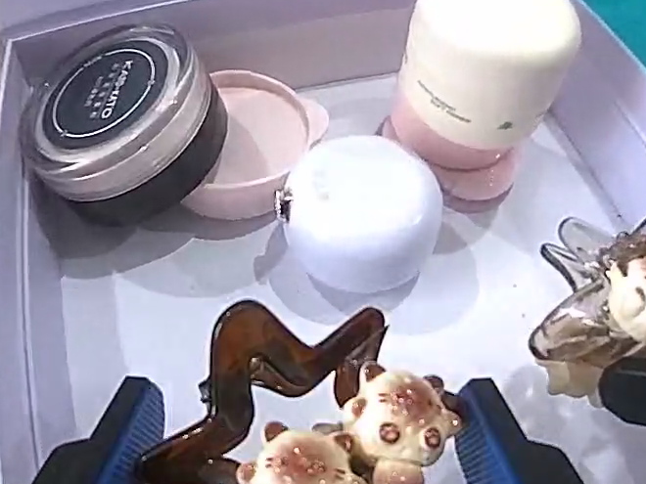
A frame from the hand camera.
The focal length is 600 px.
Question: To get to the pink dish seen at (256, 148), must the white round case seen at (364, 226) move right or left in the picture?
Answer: left

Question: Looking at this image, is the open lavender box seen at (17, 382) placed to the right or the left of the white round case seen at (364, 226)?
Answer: left

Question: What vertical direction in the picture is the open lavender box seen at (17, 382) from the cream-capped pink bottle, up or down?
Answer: down

